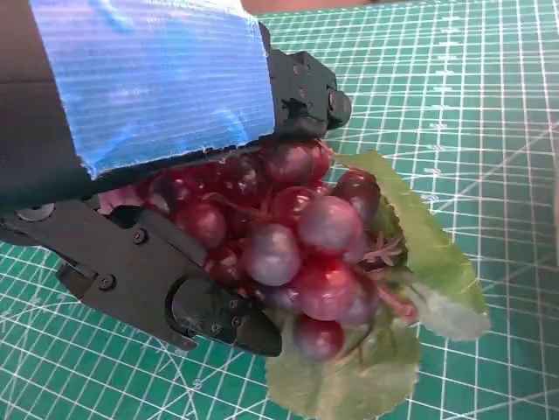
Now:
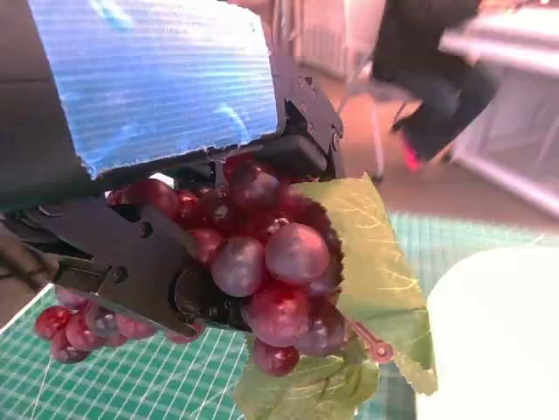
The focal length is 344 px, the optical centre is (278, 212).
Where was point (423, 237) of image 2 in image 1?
[532, 18]
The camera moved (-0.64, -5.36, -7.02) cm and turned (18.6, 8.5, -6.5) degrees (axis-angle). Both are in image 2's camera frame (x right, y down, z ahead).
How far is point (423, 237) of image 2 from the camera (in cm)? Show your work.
Match in image 1: (532, 18)
Lens distortion: small
With the camera's turn undone = (532, 18) rotated by (-18.6, -8.5, 6.5) degrees = (451, 177)
Shift in y = 177 - 237 = -60 px
Pixels from centre = 177 - 212 = -35 px
Depth = (focal length * move down - pixels from centre * move ahead) / shift = (344 * (-5.36) - (-35) * (-7.02)) / (-60) = (-1843.84 - 245.7) / (-60) = -2089.54 / (-60) = 34.8 cm
